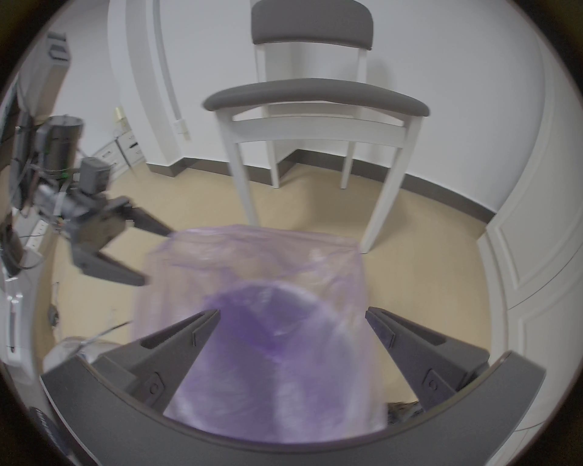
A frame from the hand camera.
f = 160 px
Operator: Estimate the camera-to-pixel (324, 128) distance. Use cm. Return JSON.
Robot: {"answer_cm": 22.8}
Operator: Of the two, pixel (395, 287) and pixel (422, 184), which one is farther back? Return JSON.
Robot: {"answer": "pixel (422, 184)"}
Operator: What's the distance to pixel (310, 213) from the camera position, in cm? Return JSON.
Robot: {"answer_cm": 63.0}
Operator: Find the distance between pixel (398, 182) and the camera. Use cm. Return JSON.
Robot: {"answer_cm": 28.9}
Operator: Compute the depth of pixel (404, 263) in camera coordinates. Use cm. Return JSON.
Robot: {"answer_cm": 45.7}
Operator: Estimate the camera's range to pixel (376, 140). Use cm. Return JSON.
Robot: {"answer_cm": 23.2}
